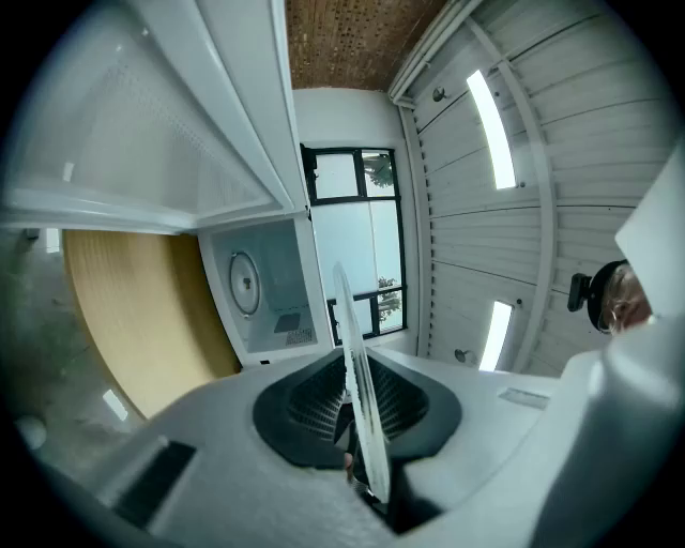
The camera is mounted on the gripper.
Assess if point (285, 348) is at a larger distance from the camera than point (289, 198). (Y/N) Y
Is point (245, 396) less than 0.09 metres out from the lens? (Y/N) Y
I'd like to know which is nearer the camera: point (445, 390) or point (325, 323). point (445, 390)
Measure how far point (445, 390) and point (325, 323) are from each other. Measure in metres. 0.30
depth of point (461, 389)
Measure in metres. 0.05
Need depth of point (274, 382) from the camera. Measure in metres. 0.06
Find the real distance, not the image one, between point (285, 348) and point (461, 389). Measure in metres. 0.37
